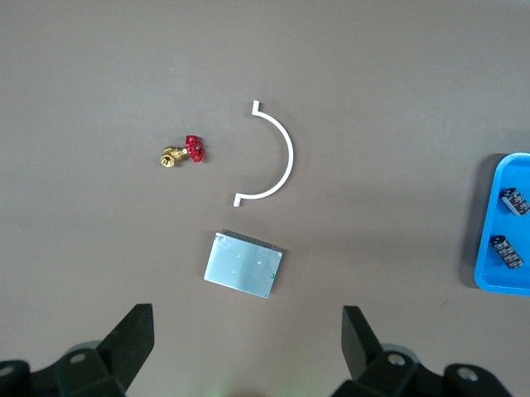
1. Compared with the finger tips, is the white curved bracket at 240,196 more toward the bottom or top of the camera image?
Top.
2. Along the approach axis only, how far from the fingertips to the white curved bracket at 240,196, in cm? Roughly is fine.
Approx. 44cm.
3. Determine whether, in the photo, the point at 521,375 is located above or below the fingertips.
Below.
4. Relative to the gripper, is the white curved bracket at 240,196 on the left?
Yes.
